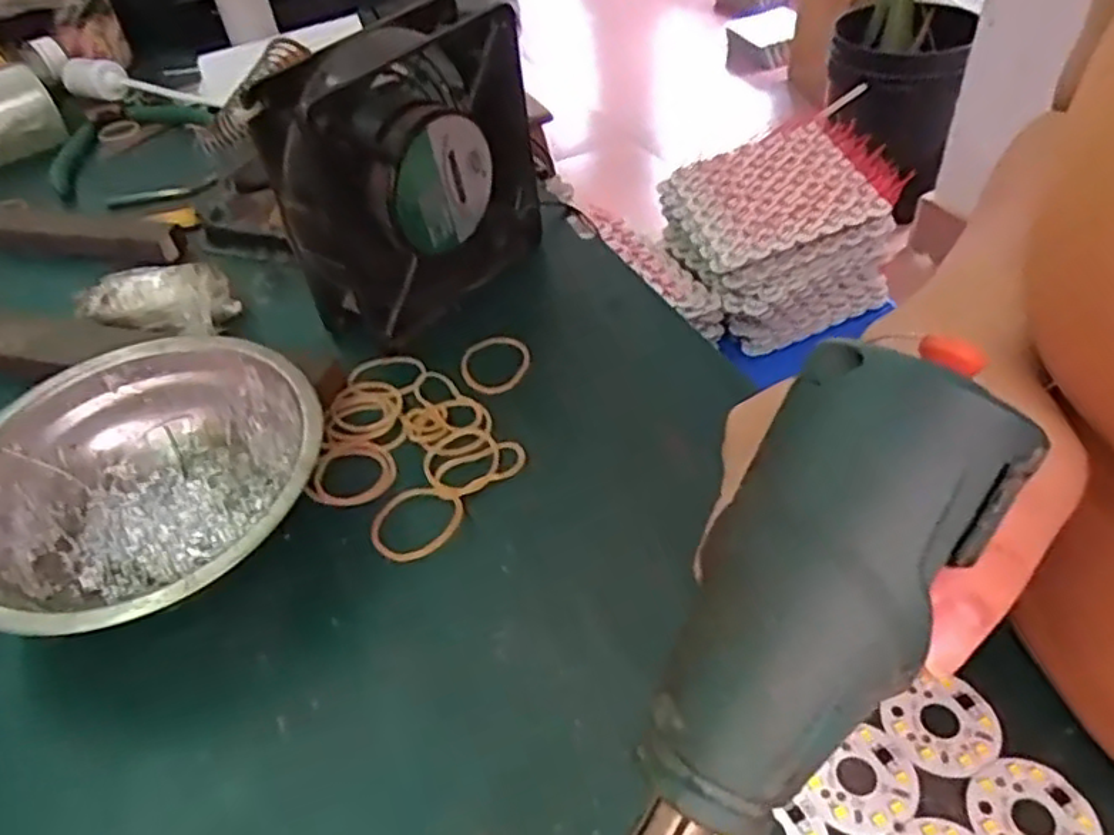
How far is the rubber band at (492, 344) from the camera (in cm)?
36.1
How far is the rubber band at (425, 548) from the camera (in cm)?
29.9
